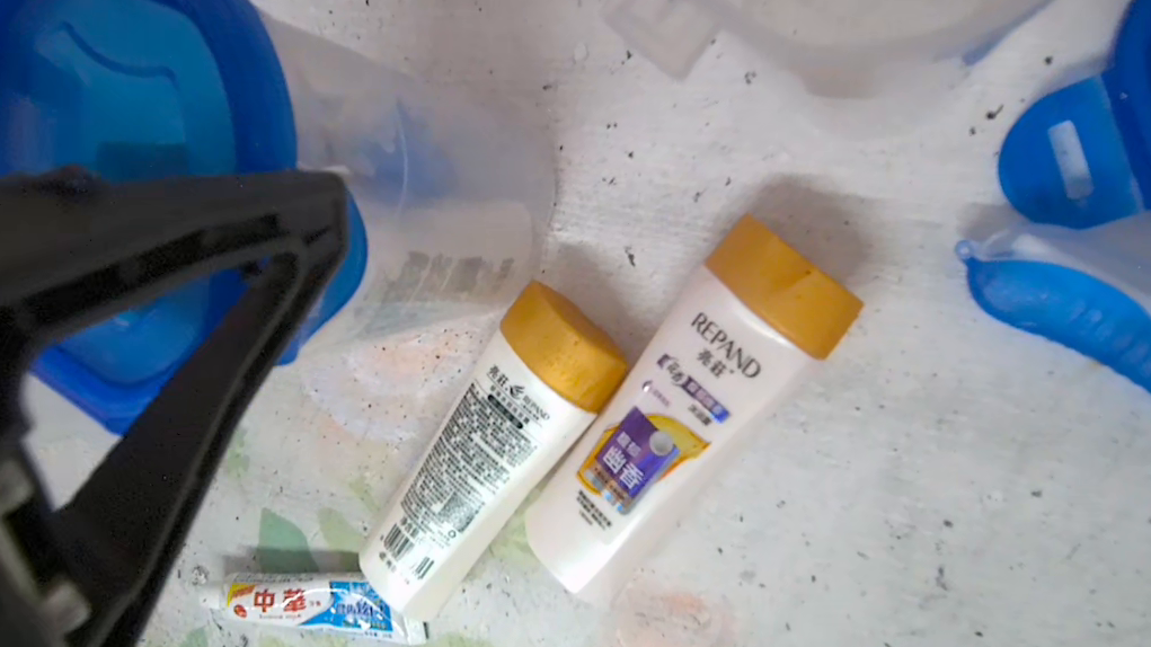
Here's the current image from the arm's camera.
Work out how long the bottle near (551, 364) is.
A) 12 centimeters
B) 6 centimeters
Answer:
A) 12 centimeters
Determine the physical width of the bottle near (551, 364). Give it in centimeters. Round it.
Answer:
4 centimeters.
